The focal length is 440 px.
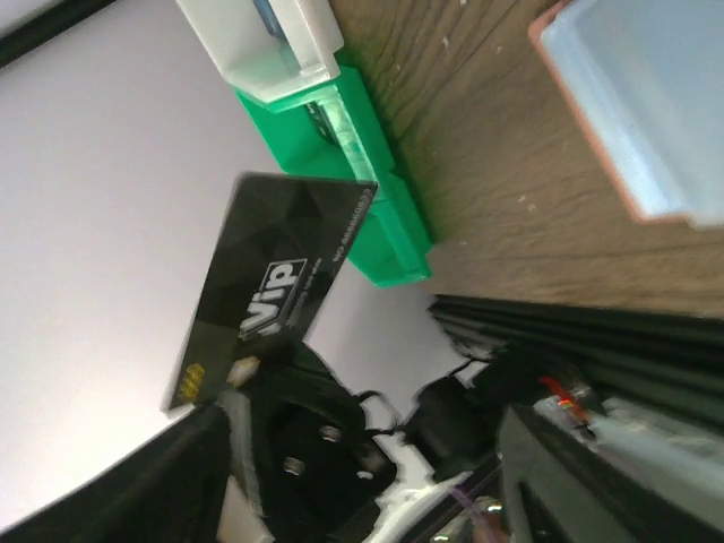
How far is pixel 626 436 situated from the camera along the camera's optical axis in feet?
1.274

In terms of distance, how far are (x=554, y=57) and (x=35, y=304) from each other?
78.6 cm

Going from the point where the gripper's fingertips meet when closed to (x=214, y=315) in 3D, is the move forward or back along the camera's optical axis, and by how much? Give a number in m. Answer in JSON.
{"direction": "forward", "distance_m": 0.027}

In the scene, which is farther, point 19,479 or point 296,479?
point 19,479

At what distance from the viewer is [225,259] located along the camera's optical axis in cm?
11.1

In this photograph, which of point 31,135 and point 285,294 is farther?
point 31,135

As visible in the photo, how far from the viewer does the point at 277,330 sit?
0.492 ft

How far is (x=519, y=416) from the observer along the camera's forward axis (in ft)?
0.281

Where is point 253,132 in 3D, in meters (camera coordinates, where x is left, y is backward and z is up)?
(0.178, -0.739, 0.233)

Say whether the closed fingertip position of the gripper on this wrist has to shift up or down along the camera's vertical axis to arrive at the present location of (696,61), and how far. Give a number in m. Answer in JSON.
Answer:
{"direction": "up", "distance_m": 0.100}

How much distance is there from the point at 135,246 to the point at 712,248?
0.731 meters

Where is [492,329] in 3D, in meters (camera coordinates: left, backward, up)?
(-0.155, -0.514, -0.068)

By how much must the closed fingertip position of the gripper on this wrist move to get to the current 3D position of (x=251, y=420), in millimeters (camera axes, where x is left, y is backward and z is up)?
(41, -66, -20)

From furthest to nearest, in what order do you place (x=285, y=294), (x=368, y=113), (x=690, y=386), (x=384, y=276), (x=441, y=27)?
(x=384, y=276) → (x=368, y=113) → (x=690, y=386) → (x=441, y=27) → (x=285, y=294)

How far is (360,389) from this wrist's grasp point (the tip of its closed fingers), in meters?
0.675

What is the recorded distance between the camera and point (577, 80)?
0.178 m

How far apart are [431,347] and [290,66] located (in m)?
0.545

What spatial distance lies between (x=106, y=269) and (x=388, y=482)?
2.131ft

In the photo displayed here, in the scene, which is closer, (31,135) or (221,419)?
(221,419)

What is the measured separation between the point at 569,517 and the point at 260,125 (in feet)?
1.624

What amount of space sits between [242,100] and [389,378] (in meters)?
0.501

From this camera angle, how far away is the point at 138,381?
70.5 cm

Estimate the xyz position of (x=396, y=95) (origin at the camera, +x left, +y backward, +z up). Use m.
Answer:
(-0.029, -0.345, 0.138)

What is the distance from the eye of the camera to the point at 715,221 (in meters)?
0.167

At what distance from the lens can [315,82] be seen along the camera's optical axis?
13.27 inches

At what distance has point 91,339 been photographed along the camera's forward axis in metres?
0.695

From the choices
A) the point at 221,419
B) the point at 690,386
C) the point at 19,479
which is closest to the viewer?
the point at 221,419
